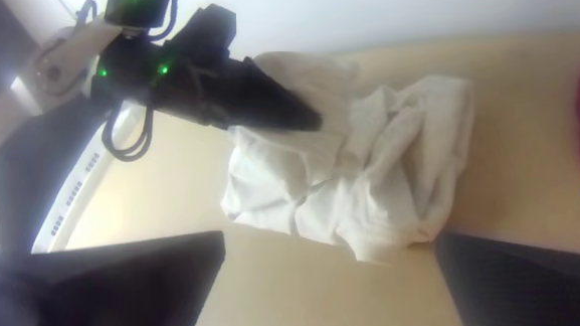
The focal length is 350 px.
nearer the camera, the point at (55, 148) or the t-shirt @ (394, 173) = The t-shirt @ (394, 173).
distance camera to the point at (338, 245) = 35 cm.
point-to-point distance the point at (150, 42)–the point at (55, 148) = 130 cm.
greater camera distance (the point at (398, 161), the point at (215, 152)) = The point at (215, 152).
